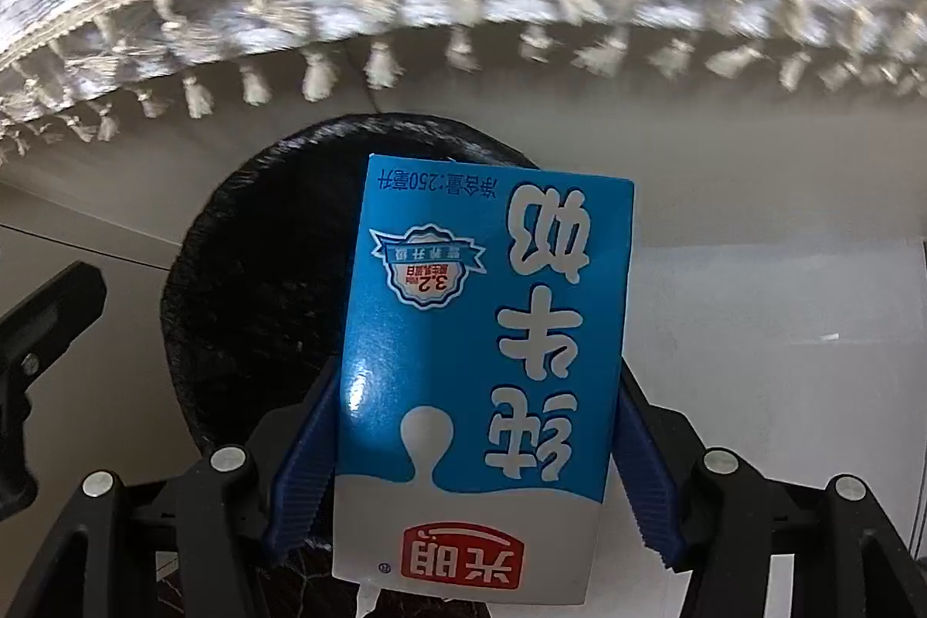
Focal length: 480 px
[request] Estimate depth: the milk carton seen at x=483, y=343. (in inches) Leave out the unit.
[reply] 4.0
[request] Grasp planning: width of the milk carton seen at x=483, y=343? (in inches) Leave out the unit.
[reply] 2.4
